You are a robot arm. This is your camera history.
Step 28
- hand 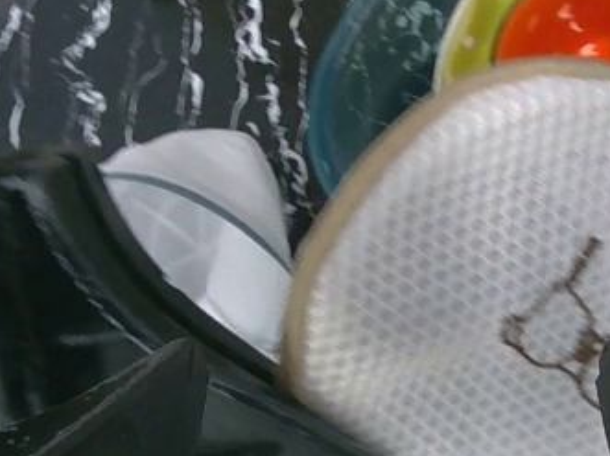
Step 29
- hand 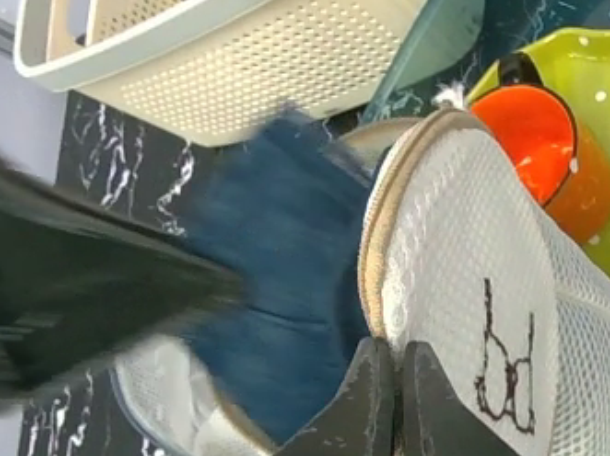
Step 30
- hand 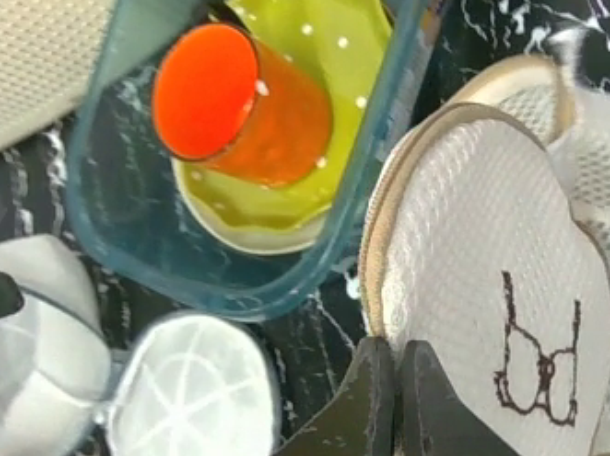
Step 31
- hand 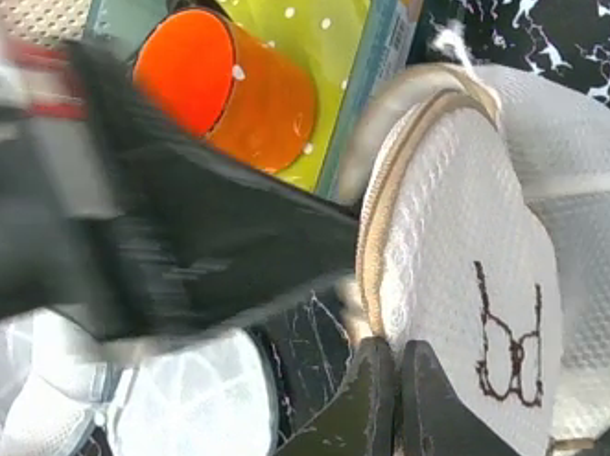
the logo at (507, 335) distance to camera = 0.18 m
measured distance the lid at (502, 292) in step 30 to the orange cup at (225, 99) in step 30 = 0.30 m
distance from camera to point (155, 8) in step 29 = 0.77 m
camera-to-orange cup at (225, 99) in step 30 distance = 0.44 m
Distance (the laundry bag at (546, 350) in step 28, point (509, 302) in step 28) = 0.02 m
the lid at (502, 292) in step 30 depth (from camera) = 0.18 m
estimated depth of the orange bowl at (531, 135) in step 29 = 0.41 m
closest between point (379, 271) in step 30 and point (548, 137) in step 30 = point (379, 271) in step 30
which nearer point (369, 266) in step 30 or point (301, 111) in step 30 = point (369, 266) in step 30
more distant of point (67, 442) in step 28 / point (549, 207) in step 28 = point (549, 207) in step 28
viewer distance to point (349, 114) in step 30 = 0.49 m
